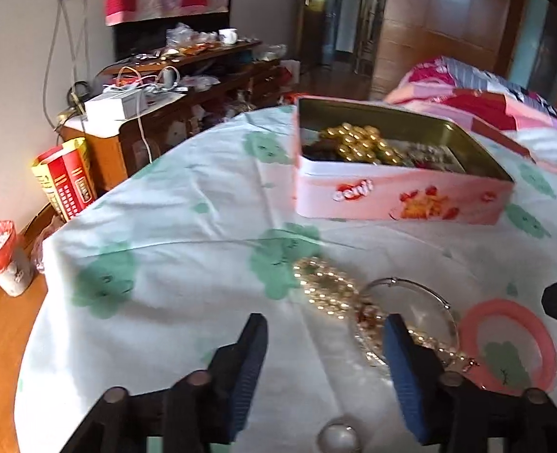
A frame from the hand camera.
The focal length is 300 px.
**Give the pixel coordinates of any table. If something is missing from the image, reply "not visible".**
[165, 249]

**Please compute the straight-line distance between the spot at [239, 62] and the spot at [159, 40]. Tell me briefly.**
Looks like 53.8 centimetres.

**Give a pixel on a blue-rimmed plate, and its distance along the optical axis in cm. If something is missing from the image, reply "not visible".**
not visible

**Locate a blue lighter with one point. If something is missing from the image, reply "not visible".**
not visible

